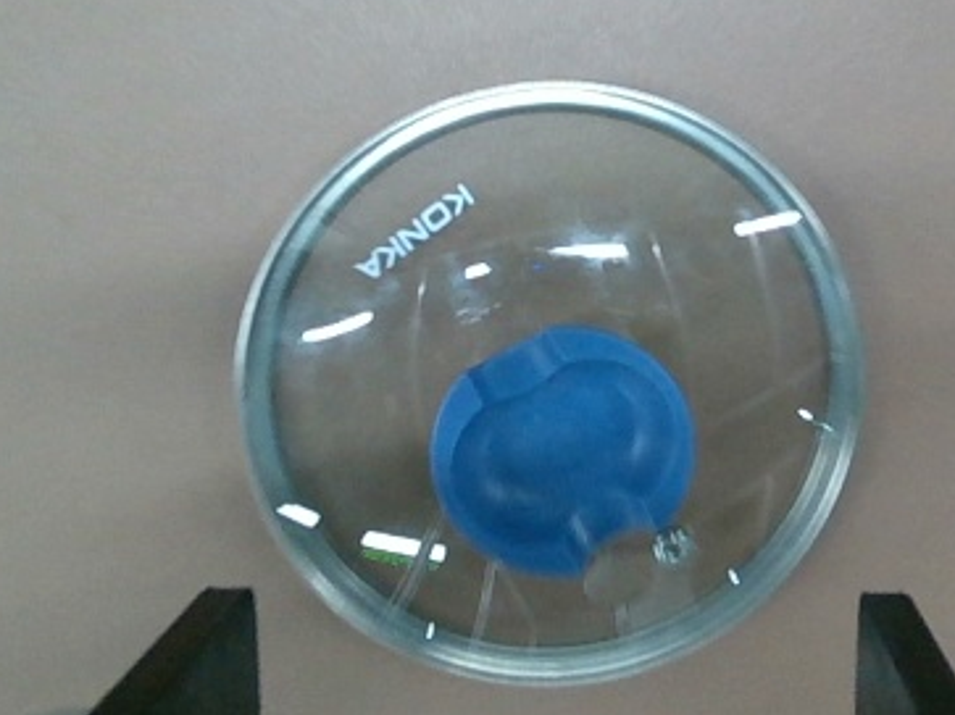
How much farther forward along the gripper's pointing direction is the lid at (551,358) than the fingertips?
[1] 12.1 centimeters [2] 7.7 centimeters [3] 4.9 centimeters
[2] 7.7 centimeters
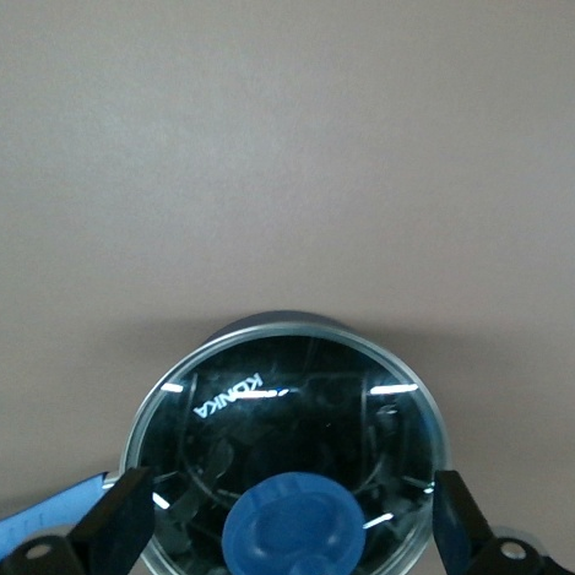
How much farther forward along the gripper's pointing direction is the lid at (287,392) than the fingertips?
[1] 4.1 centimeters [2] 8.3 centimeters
[2] 8.3 centimeters
